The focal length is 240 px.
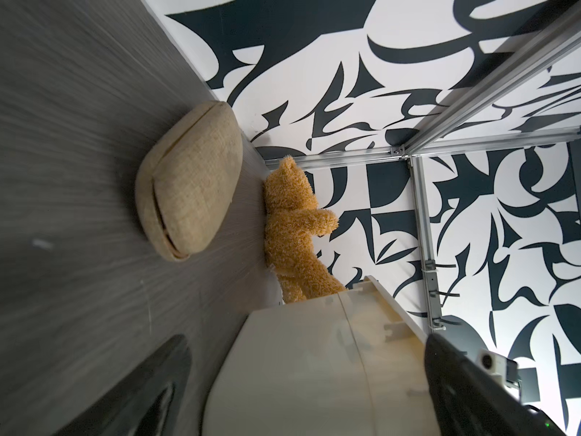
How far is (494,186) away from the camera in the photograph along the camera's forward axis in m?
0.70

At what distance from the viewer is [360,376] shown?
18.1cm

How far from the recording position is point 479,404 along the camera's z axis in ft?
0.21

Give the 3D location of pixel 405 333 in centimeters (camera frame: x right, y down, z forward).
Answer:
(9.9, 9.2, 20.8)

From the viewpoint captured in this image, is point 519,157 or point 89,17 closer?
point 89,17

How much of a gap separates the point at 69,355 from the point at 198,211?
0.07 metres

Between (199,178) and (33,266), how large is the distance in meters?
0.07

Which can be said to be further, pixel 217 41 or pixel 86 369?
pixel 217 41

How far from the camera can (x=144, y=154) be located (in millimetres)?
145

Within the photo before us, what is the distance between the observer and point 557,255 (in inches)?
27.17

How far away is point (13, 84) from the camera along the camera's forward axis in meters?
0.08

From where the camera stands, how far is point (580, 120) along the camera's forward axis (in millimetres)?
614

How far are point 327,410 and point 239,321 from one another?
6.31 inches

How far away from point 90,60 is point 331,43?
0.25 m

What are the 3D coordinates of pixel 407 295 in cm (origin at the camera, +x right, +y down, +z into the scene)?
(36.2, 22.1, 74.0)

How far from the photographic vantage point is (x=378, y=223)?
74.8 centimetres

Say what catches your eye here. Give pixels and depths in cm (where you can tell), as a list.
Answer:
- tan woven glasses case (190, 180)
- grey floor (41, 95): 8.9 cm

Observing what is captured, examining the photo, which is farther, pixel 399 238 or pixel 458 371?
pixel 399 238
